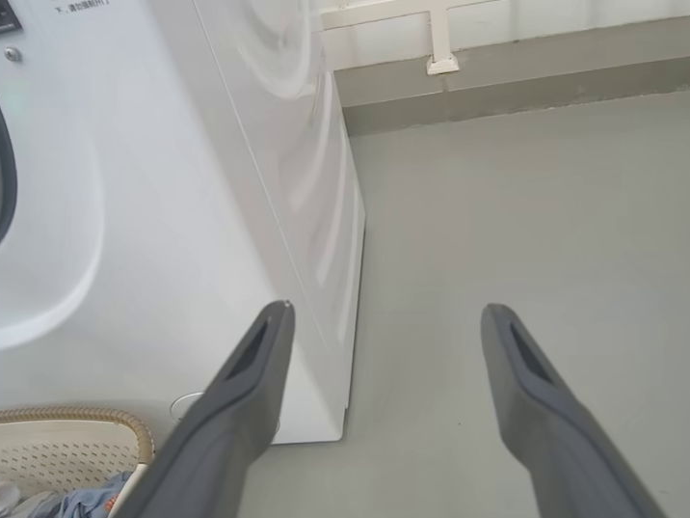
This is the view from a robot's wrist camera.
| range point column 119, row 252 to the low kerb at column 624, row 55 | 99 cm |
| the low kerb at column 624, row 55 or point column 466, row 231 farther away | The low kerb at column 624, row 55 |
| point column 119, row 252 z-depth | 34 cm |
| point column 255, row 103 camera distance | 34 cm |
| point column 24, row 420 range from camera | 48 cm |
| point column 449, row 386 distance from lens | 53 cm |
